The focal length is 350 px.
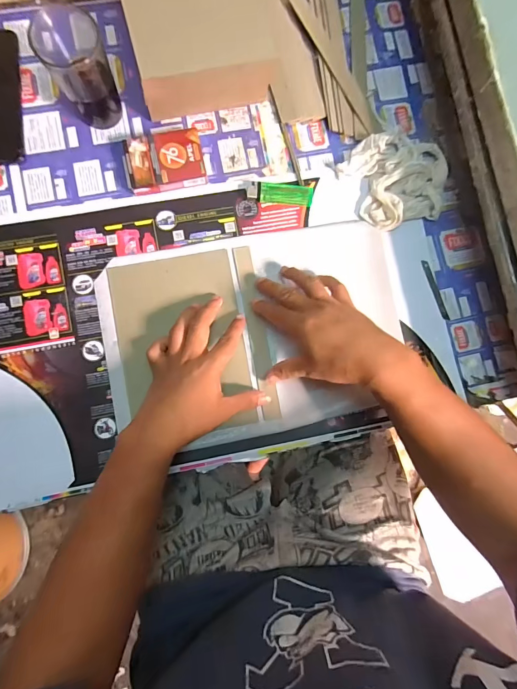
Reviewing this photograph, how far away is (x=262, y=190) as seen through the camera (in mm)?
427

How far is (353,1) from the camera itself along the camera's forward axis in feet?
1.533

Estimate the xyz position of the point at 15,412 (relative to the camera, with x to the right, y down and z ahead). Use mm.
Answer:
(-273, 76, 392)

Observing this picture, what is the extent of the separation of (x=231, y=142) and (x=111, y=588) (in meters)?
0.488

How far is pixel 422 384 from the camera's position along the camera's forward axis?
320 mm

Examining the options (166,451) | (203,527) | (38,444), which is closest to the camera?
(166,451)

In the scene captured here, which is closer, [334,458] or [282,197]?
[282,197]

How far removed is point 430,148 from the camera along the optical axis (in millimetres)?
449

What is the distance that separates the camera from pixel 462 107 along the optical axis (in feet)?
1.283

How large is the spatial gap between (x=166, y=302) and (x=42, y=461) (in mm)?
225

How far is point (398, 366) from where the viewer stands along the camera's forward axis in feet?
1.053

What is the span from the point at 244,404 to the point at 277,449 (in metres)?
0.073

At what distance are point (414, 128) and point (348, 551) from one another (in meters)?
0.531

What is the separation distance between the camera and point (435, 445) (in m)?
0.314

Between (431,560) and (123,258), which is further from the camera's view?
(431,560)

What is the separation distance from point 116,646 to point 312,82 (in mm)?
623

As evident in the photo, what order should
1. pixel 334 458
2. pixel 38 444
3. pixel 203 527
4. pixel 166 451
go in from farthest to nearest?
pixel 334 458, pixel 203 527, pixel 38 444, pixel 166 451

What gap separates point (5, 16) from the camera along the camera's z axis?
1.404 feet

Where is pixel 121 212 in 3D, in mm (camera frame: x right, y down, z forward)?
(-165, -160, 423)

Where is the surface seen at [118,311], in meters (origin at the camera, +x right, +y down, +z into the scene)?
(-0.165, -0.039, 0.410)

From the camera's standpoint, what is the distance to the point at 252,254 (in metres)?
0.426

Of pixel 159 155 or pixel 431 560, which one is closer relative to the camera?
pixel 159 155

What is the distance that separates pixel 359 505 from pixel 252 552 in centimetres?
14.4
